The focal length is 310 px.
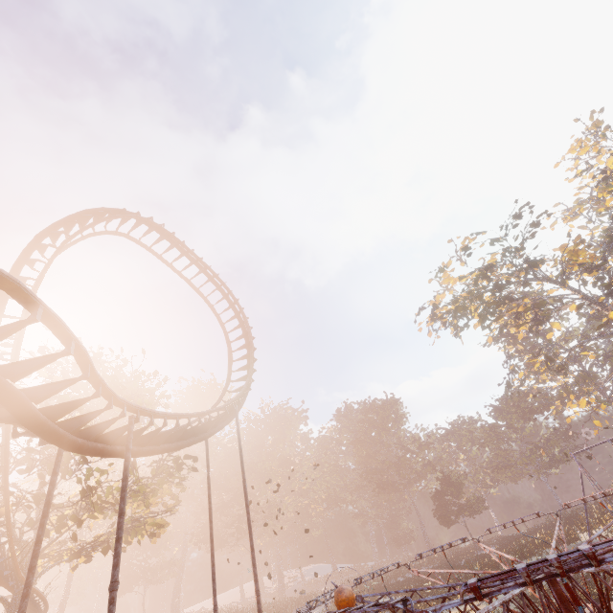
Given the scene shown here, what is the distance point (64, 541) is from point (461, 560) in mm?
40312

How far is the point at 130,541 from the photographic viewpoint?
21.3 metres

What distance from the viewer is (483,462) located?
209 feet

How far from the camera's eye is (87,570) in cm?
6341

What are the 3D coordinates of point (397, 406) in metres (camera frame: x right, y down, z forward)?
(18.47, 20.42, 62.53)

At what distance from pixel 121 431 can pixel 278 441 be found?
202ft

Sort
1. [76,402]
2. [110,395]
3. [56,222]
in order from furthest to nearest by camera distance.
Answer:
[56,222]
[110,395]
[76,402]

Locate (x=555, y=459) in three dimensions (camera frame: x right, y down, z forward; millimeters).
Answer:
(37202, 22866, 45875)

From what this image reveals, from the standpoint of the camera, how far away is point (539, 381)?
48.3 m

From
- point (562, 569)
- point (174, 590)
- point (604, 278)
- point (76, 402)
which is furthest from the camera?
point (174, 590)

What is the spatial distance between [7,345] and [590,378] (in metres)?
61.0

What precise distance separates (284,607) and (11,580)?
4061 centimetres

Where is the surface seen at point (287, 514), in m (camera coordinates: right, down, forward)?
(-4.85, 54.08, 79.56)

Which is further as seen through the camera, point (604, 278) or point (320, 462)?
point (320, 462)

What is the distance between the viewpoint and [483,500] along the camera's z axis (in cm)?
4056

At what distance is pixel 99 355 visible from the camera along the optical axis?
2020 centimetres

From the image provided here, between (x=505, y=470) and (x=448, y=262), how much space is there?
48000 mm

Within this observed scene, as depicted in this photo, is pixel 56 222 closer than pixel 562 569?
No

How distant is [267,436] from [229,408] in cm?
6206

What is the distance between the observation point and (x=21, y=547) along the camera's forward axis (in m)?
14.3

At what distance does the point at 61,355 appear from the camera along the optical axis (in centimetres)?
628

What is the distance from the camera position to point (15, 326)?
538cm
